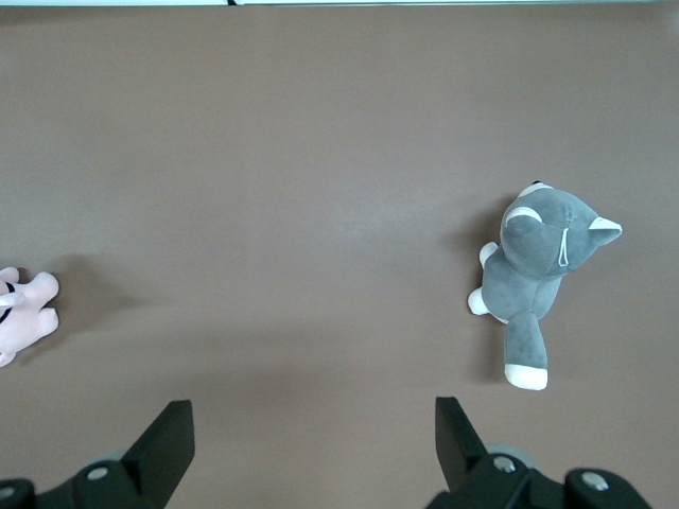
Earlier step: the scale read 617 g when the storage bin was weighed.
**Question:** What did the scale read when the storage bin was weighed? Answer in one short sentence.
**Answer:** The scale read 617 g.

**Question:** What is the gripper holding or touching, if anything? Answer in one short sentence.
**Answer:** The gripper isn't holding or touching anything.

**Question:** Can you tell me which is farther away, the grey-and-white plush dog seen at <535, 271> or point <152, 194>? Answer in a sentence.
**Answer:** I think point <152, 194>.

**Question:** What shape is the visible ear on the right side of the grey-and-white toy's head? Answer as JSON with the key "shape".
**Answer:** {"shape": "triangular"}

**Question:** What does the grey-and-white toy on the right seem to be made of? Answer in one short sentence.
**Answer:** It seems to be made of soft plush fabric with stuffing inside.

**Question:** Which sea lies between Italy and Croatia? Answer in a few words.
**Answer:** The Adriatic Sea

